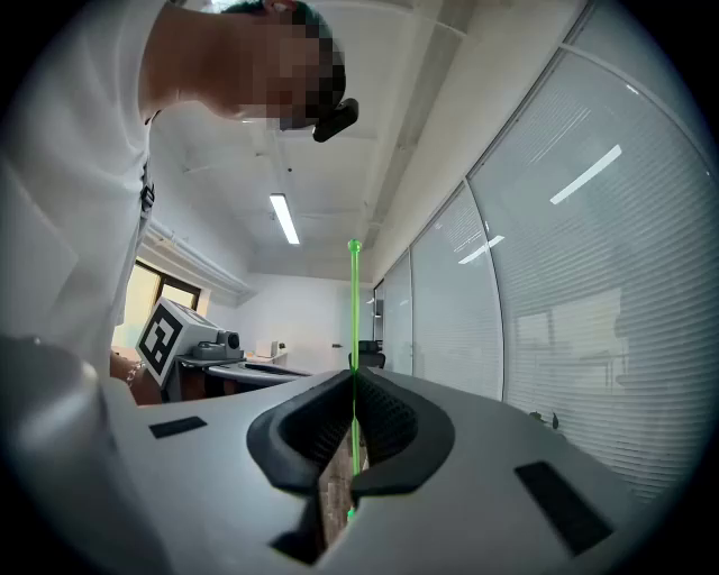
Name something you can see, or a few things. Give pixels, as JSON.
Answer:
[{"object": "star stick", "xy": [354, 327]}]

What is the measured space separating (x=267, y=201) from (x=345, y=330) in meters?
2.93

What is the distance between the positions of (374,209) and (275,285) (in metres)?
2.72

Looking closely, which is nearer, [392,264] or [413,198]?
[413,198]

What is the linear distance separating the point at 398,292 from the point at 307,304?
2221 millimetres

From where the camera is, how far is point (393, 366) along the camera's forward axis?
86.78 inches

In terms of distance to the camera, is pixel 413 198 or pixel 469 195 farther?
pixel 413 198

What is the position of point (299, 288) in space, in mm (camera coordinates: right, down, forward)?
(-1383, 104, 3780)

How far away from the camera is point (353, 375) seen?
102 millimetres

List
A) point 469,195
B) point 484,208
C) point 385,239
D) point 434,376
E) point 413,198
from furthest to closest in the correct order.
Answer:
point 385,239
point 413,198
point 434,376
point 469,195
point 484,208

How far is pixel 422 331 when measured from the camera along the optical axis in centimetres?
155.1

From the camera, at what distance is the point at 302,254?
160.96 inches

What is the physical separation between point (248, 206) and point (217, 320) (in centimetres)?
248.1

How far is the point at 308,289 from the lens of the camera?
381.2cm

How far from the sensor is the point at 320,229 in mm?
3425

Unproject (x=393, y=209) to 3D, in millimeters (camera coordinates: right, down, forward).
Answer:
(540, -1171, 2524)

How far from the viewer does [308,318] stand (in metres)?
3.57

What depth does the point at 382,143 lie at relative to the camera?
1598mm
